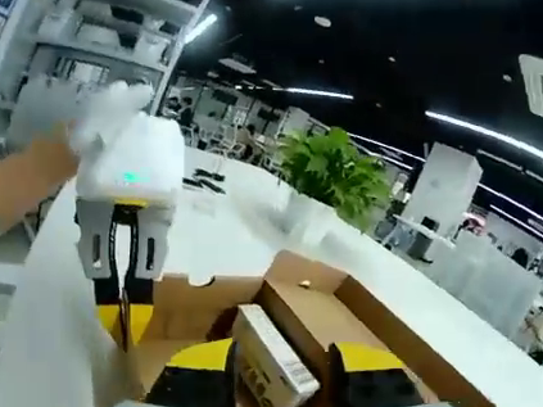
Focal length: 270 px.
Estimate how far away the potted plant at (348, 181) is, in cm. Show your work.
Physical size: about 26.2 cm
Edges: (292, 191), (385, 176)
Apparent size = sqrt((385 - 292)^2 + (191 - 176)^2) = 94 px
Depth = focal length * physical size / apparent size = 270 * 26.2 / 94 = 75.3 cm
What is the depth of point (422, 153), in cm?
454.3
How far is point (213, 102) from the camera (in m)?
4.986
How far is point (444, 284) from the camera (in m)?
0.960
